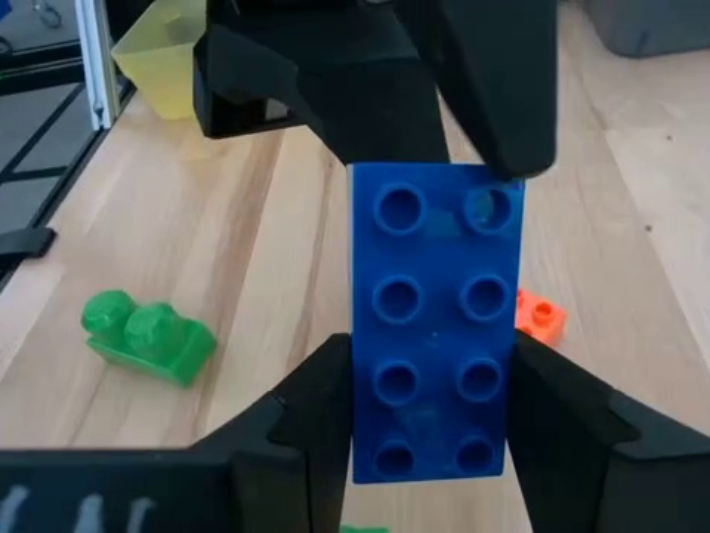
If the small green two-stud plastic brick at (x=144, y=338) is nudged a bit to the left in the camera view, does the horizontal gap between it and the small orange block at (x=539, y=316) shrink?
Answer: no
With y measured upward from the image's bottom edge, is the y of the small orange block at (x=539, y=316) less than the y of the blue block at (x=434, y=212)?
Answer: yes
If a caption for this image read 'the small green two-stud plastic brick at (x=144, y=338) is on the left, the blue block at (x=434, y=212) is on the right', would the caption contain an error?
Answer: no
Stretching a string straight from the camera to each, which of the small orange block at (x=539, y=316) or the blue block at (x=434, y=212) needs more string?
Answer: the small orange block
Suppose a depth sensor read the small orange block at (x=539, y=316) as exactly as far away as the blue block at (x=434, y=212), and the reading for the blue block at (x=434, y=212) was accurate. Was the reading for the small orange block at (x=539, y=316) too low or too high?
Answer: too low
